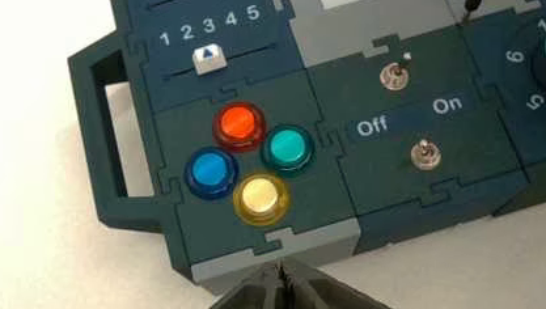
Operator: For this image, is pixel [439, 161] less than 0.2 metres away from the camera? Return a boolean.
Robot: False
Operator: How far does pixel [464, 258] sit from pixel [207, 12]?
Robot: About 24.3 centimetres
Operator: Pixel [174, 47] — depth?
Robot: About 36.8 centimetres
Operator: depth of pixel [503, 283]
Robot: About 39.1 centimetres
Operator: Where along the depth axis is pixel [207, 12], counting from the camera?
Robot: About 37.6 centimetres
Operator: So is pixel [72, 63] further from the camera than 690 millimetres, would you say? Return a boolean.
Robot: False
